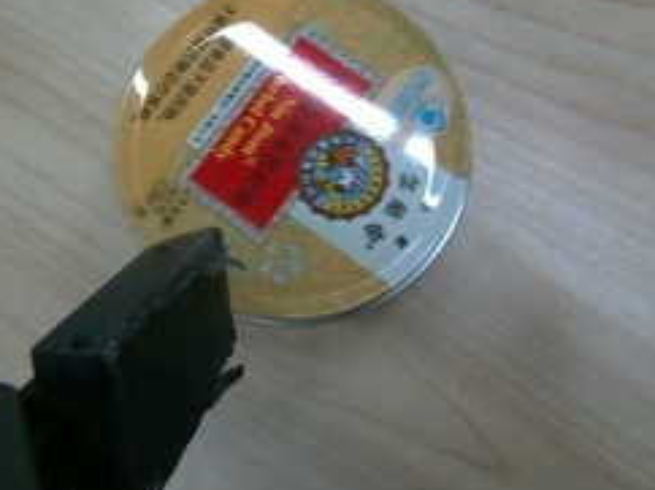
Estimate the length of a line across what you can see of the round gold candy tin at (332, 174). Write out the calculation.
Physical size ≈ 6.8 cm
Opposite edges: (161, 39), (433, 253)
Size in pixels = √((433 - 161)² + (253 - 39)²) = 346 px
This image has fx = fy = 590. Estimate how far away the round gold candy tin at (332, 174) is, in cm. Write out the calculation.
Depth = focal length × physical size / size in pixels = 590 × 6.8 / 346 = 11.6 cm
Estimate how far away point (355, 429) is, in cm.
12.9
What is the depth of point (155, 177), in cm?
11.2
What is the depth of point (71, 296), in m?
0.13
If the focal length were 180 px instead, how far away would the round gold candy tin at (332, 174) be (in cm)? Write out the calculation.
Depth = focal length × physical size / size in pixels = 180 × 6.8 / 346 = 3.5 cm
